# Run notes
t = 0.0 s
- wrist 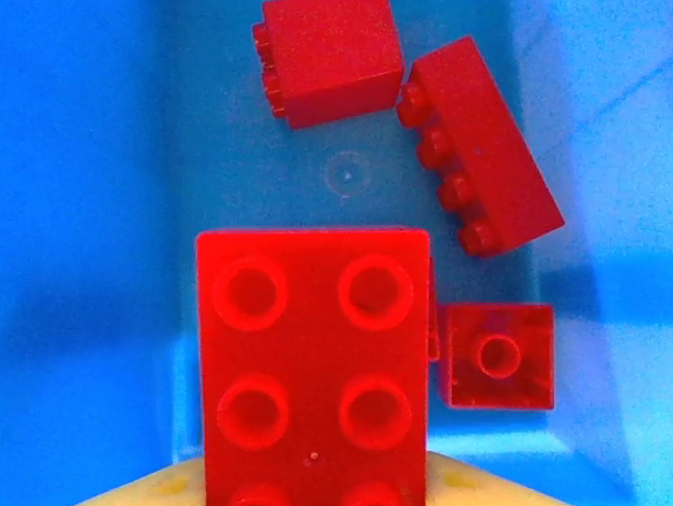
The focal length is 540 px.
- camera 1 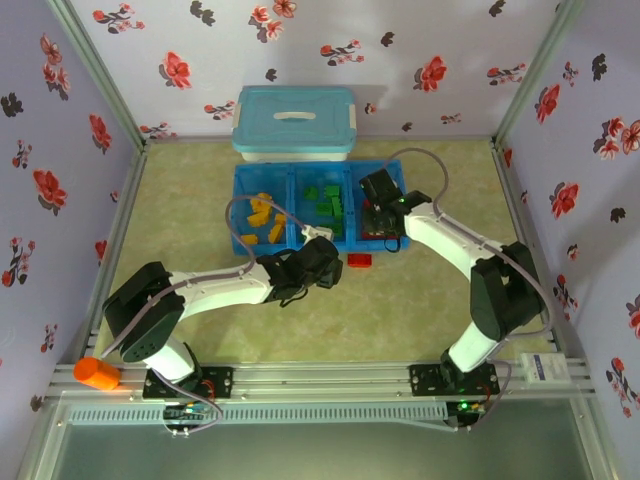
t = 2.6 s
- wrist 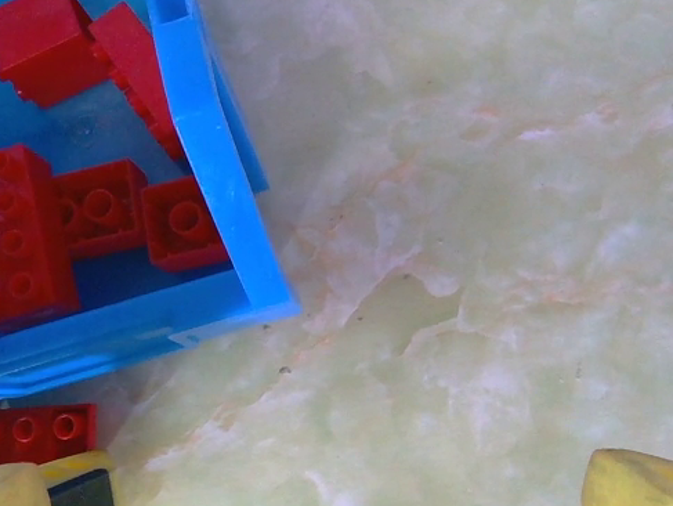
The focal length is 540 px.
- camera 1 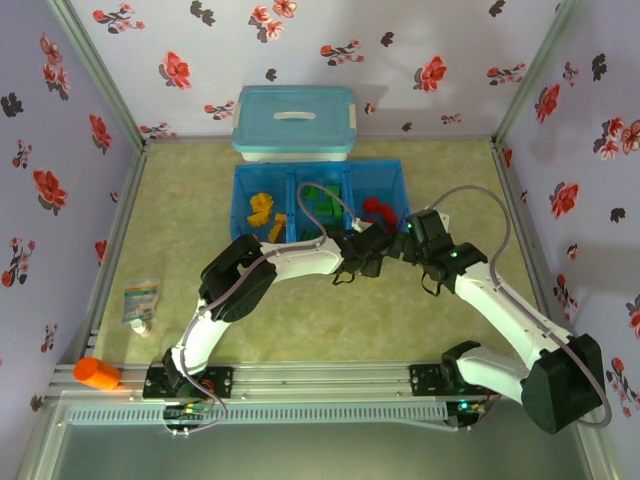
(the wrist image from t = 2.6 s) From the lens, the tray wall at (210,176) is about 131 millimetres away.
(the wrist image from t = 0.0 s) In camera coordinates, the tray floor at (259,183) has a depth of 195 millimetres.
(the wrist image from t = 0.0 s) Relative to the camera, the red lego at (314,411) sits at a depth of 71 millimetres.
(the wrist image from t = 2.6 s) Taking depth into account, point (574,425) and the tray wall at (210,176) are 164 millimetres apart.
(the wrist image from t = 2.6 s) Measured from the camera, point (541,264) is 221 millimetres away.
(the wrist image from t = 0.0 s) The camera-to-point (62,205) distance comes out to 114 millimetres.
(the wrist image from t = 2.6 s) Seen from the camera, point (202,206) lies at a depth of 209 millimetres.
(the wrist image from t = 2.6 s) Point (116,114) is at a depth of 244 millimetres.
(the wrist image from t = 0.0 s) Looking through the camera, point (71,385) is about 111 millimetres away.
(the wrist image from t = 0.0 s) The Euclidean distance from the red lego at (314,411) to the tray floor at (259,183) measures 135 millimetres.
